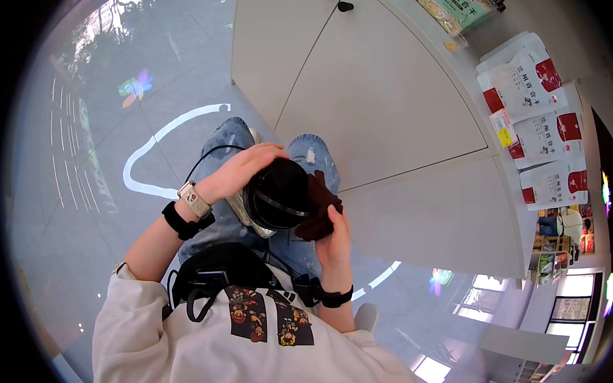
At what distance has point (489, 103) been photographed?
10.43 inches

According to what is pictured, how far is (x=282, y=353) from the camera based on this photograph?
0.197 metres

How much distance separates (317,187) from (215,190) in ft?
0.506

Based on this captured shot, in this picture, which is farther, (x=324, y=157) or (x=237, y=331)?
(x=324, y=157)

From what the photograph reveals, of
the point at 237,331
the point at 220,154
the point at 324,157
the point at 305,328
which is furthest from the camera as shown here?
the point at 324,157

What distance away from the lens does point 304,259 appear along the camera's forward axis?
17.09 inches

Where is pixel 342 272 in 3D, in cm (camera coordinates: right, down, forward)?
(5.8, 13.4, 32.2)

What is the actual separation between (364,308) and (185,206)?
40.5 cm

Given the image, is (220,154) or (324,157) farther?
(324,157)

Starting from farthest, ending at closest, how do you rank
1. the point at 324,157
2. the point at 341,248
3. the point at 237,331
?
the point at 324,157
the point at 341,248
the point at 237,331

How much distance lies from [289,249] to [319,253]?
0.113 meters

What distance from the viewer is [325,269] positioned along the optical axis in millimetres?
333

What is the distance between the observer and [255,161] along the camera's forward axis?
27.1 cm

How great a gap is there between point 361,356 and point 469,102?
44.1 centimetres

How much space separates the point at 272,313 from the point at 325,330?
0.081 m

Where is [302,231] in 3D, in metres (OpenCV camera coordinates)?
(-0.007, 0.063, 0.324)

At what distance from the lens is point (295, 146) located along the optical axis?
514 mm

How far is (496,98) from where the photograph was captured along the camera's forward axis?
24.8 centimetres

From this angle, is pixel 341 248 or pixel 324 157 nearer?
pixel 341 248

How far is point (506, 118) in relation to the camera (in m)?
0.231

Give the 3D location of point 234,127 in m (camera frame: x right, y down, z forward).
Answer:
(-0.185, -0.164, 0.496)

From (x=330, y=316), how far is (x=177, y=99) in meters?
1.137

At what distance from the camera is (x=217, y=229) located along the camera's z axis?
0.402 metres
